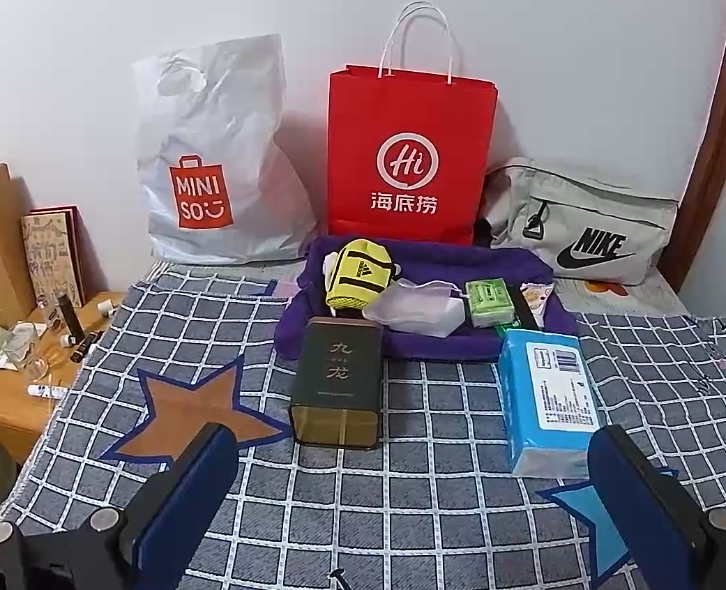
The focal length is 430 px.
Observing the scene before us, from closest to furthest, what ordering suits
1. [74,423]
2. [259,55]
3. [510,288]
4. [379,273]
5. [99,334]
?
1. [74,423]
2. [259,55]
3. [379,273]
4. [510,288]
5. [99,334]

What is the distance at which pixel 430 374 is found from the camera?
0.47m

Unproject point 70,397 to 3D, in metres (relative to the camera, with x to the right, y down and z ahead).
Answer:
(-0.333, 0.109, 0.392)

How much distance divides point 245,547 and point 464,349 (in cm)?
31.2

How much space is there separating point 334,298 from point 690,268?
769 millimetres

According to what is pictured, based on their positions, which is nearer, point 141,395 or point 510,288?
point 141,395

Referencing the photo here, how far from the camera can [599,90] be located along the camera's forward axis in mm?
600

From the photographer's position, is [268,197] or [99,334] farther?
[99,334]

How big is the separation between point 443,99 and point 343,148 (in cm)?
15.3

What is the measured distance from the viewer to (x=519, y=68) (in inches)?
23.43

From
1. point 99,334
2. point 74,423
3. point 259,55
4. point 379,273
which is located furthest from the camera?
point 99,334

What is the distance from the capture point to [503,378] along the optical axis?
44.6 centimetres

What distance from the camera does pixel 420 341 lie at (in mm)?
471

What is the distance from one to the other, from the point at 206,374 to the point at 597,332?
516 mm

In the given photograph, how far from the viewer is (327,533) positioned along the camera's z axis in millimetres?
317

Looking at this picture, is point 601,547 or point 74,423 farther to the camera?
point 74,423

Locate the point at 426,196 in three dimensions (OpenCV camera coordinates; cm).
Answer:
(9.0, -14.4, 60.8)

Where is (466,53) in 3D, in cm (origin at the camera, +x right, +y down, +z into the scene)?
(15.4, -38.5, 58.8)

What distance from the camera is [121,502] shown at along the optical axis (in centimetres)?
31.3

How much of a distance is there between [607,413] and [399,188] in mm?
412

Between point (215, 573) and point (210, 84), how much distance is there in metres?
0.50

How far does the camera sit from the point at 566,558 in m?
0.29

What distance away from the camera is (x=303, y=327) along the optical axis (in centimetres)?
47.5
